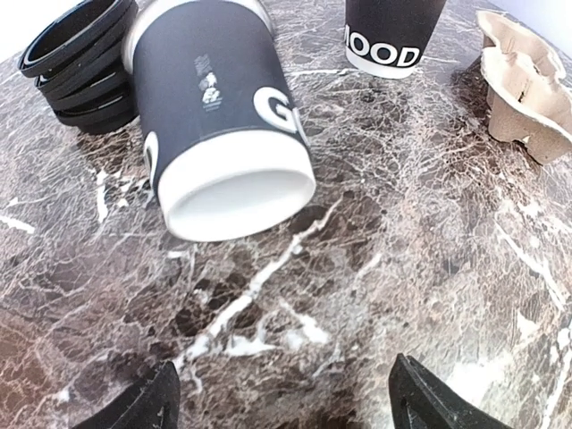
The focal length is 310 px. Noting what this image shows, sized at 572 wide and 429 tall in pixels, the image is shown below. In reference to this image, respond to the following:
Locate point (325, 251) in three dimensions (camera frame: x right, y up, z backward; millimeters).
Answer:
(22, -17, -144)

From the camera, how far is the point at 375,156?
174 millimetres

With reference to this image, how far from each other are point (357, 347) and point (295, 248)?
5.4 cm

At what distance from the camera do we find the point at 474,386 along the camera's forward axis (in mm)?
107

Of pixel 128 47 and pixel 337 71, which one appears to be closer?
pixel 128 47

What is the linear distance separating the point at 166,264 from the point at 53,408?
0.098m

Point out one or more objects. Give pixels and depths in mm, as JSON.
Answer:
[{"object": "cup", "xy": [210, 89], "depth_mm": 103}]

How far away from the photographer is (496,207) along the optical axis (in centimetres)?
15.6

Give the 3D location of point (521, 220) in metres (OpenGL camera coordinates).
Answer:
(0.153, -0.003, -0.151)

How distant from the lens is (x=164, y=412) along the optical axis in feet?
0.261

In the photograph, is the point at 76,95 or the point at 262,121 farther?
the point at 76,95

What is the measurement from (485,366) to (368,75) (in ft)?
0.700

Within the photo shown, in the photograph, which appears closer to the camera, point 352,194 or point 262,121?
point 262,121

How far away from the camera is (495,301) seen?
0.416ft

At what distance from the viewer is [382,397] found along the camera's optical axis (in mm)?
109

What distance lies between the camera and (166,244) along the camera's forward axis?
0.479ft

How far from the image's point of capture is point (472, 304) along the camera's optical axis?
0.127 meters

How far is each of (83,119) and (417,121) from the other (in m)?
0.225
